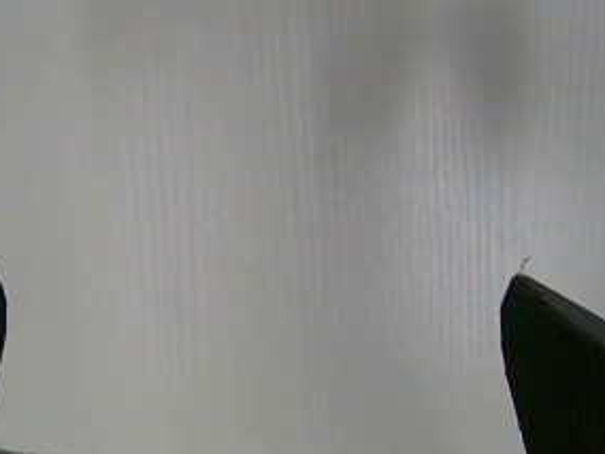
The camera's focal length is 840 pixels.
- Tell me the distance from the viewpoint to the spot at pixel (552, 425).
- About 4.8 inches.
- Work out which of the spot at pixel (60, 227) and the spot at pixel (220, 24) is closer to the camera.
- The spot at pixel (220, 24).
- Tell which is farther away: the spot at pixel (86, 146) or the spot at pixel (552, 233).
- The spot at pixel (86, 146).
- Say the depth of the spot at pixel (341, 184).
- About 11.8 inches.
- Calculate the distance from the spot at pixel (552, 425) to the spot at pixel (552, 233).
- About 6.7 inches.
